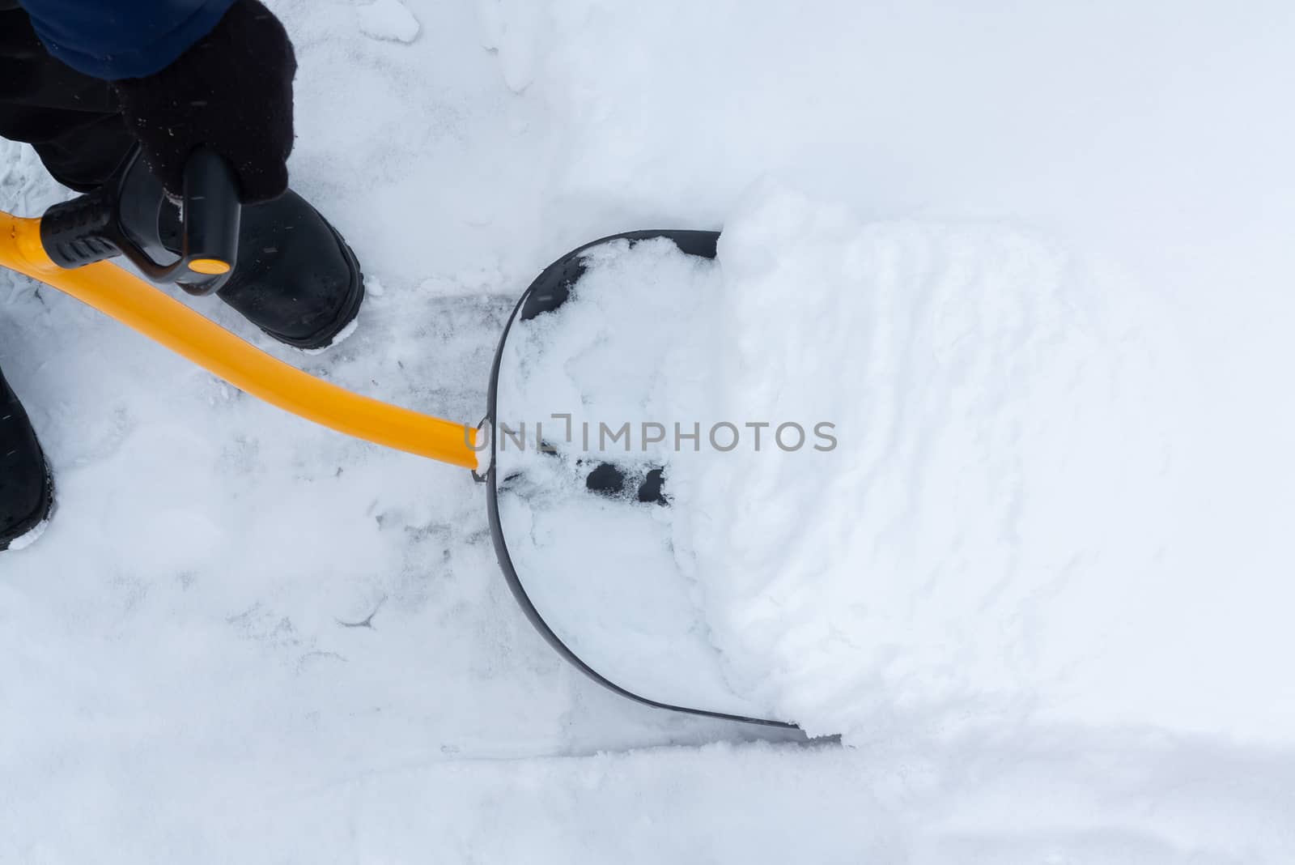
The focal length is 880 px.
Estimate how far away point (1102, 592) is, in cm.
69.7
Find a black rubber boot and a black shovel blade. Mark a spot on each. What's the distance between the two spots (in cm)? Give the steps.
Black rubber boot: pixel (295, 274), depth ~ 78.8 cm
Black shovel blade: pixel (595, 545), depth ~ 77.6 cm
Difference across the image ~ 36.1 cm
Depth difference = 78.8 - 77.6 = 1.2 cm
Distance = sqrt(difference across the image**2 + depth difference**2) = sqrt(36.1**2 + 1.2**2) = 36.1 cm
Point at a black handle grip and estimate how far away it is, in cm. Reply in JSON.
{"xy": [142, 225], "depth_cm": 59.9}
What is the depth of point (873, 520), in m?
0.716
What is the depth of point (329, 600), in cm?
86.5
